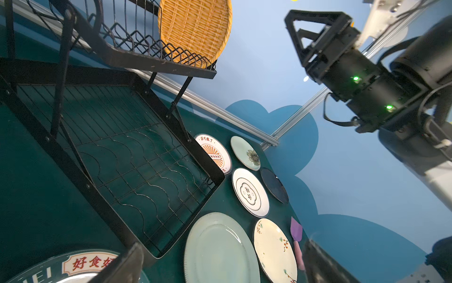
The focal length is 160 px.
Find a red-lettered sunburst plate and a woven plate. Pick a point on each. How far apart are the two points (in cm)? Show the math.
Red-lettered sunburst plate: pixel (209, 143), depth ~ 62.1 cm
Woven plate: pixel (195, 22), depth ~ 34.9 cm
Difference in the image plane ~ 23.1 cm
Depth difference = 62.1 - 34.9 = 27.2 cm
Total distance = sqrt(difference in the image plane**2 + depth difference**2) = sqrt(23.1**2 + 27.2**2) = 35.7 cm
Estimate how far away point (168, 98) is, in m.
0.615
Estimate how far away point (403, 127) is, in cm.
20.9
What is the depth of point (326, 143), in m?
0.826
